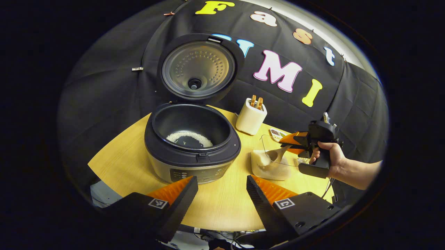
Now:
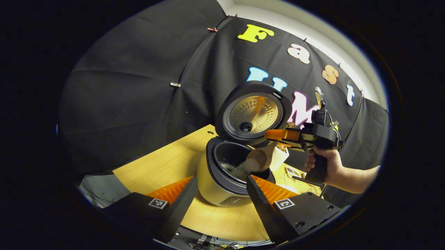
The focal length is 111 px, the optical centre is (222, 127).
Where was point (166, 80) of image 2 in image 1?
[127, 68]
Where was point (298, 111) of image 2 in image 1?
[272, 68]
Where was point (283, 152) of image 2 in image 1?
[260, 111]
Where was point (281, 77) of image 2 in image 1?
[246, 38]
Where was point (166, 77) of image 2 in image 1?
[126, 66]
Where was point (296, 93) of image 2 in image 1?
[266, 51]
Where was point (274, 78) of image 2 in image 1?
[238, 40]
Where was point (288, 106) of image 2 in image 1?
[237, 51]
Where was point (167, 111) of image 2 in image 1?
[136, 96]
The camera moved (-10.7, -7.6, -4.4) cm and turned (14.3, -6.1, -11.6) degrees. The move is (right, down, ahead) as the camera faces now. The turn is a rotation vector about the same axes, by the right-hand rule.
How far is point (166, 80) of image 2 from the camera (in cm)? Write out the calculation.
In image 1: (127, 68)
Lens distortion: too large to triangulate
Estimated depth ≈ 67.4 cm
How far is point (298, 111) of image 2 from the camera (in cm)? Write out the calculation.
In image 1: (272, 68)
Lens distortion: too large to triangulate
Estimated depth ≈ 74.7 cm
